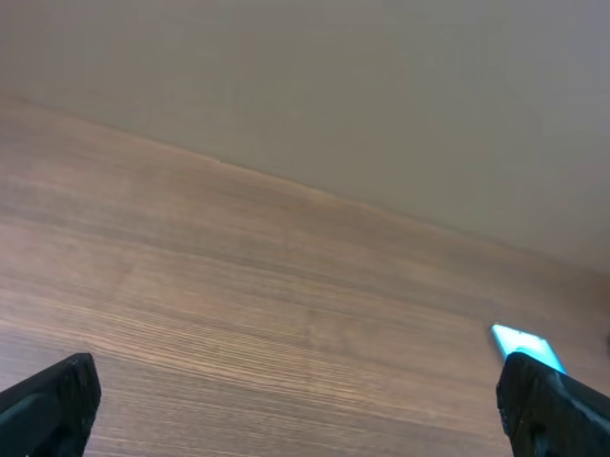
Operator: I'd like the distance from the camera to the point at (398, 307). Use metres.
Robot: It's 0.442 m away.
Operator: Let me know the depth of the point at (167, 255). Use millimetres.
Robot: The camera is 390 mm from the point at (167, 255).
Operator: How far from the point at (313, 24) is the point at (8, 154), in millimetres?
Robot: About 390 mm, straight-line.
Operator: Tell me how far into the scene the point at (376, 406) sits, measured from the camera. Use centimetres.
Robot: Estimated at 32.0 cm.
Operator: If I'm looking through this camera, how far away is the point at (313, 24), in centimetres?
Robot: Depth: 52.6 cm.
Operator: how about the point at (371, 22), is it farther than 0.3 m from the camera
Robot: Yep.
